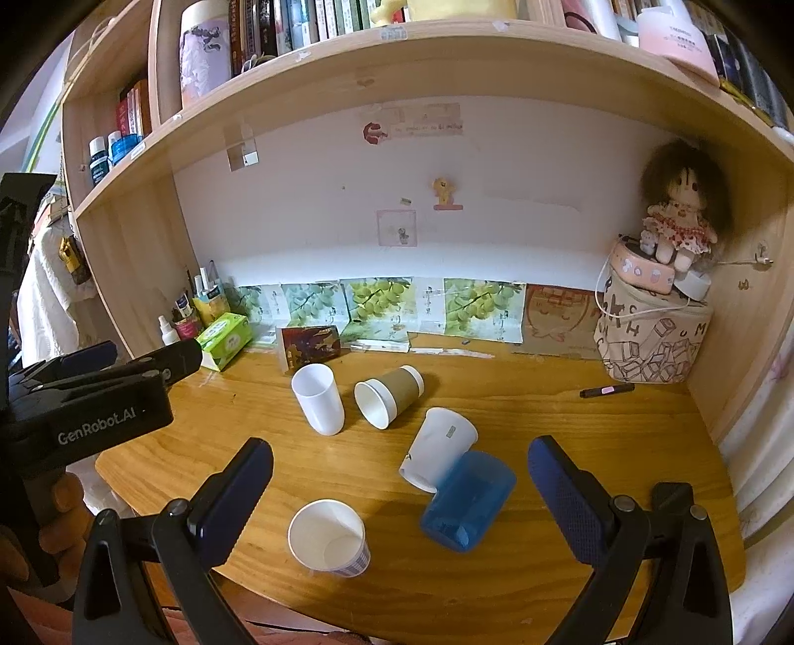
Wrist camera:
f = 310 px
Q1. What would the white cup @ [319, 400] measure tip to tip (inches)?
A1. 4.1 in.

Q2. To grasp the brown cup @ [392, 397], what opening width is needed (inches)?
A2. About 2.3 in.

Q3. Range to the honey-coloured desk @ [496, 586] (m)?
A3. Estimated at 0.231 m.

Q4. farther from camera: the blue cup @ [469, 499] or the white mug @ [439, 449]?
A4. The white mug lies farther out.

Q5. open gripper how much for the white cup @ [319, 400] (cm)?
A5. Best guess: 5.3 cm.

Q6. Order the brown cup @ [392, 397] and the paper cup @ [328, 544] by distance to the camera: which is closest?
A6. The closer one is the paper cup.

